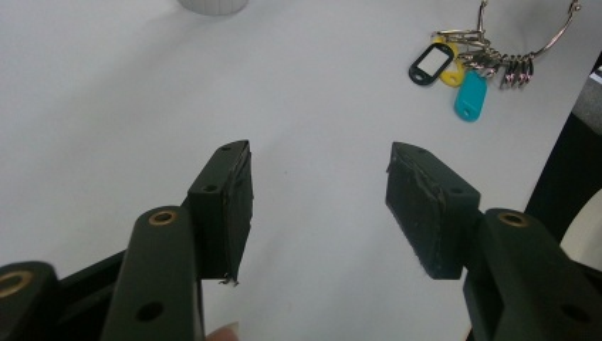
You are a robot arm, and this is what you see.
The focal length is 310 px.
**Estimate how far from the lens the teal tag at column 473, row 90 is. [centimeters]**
24 centimeters

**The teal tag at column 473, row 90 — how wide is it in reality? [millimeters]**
20 millimeters

